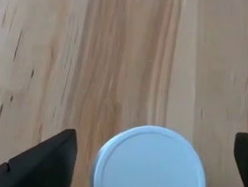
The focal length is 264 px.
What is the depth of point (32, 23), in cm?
16.8
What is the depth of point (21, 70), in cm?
15.8
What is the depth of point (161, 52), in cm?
17.1
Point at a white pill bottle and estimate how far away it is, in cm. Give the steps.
Pixel: (150, 184)
Opposite edges: (91, 184), (205, 184)
Size in the image = 205 - 91 = 114 px
Real size ≈ 3.5 cm
Distance from the camera = focal length · real size / size in the image = 264 · 3.5 / 114 = 8.1 cm
